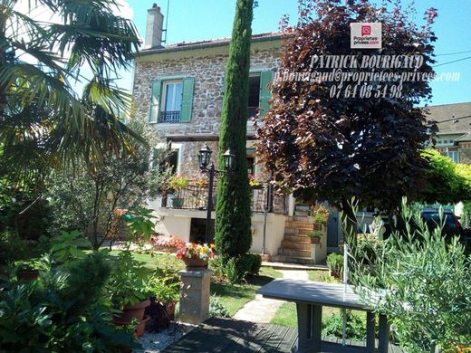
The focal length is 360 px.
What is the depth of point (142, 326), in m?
4.000
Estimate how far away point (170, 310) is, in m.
4.715
